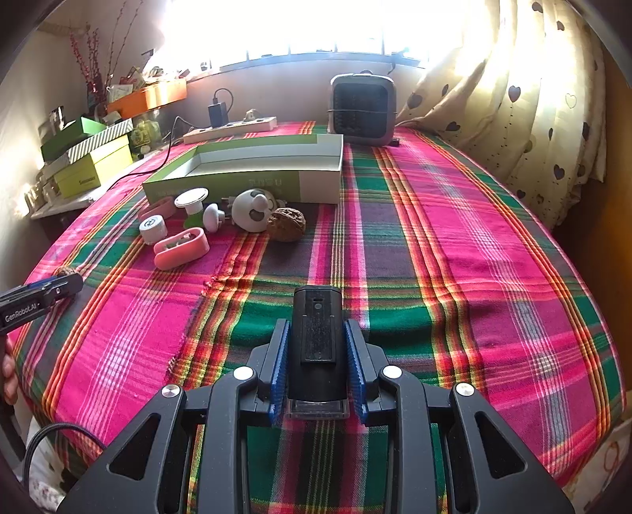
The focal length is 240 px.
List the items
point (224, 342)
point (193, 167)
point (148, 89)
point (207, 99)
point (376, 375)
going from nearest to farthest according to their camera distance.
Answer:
point (376, 375), point (224, 342), point (193, 167), point (148, 89), point (207, 99)

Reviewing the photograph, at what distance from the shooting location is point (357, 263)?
17.1 cm

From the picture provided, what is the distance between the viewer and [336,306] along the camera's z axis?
11.7 cm

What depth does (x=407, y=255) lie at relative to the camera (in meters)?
0.176

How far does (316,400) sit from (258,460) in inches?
1.59

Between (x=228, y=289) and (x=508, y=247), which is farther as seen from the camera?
(x=508, y=247)

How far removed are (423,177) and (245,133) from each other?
0.446 metres

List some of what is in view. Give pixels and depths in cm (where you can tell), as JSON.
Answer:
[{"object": "open green-and-white box", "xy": [253, 170]}, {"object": "small grey heater", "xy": [362, 109], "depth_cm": 34.3}]

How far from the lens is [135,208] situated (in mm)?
269

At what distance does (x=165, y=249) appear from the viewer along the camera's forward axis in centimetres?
17.4

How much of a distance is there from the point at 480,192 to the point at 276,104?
639 millimetres

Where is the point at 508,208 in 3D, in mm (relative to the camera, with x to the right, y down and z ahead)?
(251, -73, 234)

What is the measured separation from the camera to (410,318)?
0.428 ft

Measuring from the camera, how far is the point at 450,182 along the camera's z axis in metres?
0.280

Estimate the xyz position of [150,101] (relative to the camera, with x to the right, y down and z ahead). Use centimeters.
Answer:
(-47.2, -47.0, 46.0)

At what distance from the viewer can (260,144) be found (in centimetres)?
33.1

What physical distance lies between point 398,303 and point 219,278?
12.2 centimetres

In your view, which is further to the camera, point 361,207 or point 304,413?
point 361,207
